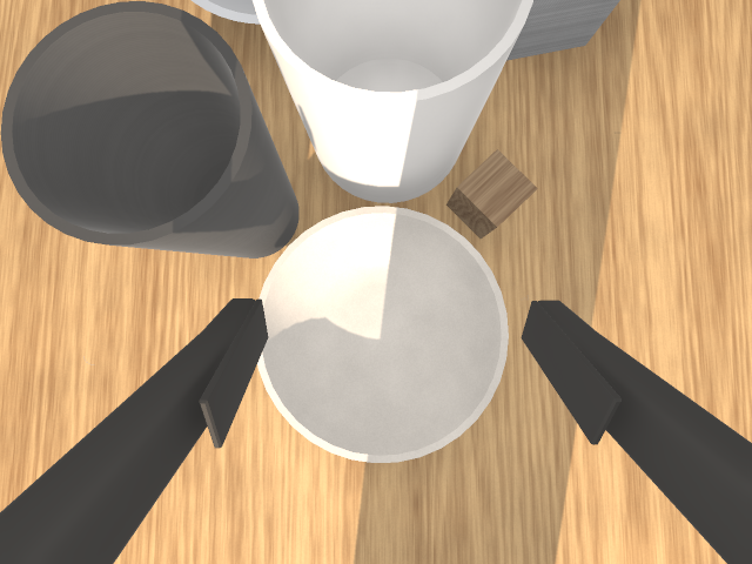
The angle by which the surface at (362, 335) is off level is 0 deg.
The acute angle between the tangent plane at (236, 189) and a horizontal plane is 84 deg.
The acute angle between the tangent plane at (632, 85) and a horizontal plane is 0 deg.
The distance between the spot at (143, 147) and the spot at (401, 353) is 14 cm.
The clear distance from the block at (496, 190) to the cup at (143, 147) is 7 cm.
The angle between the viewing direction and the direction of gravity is 5 deg.
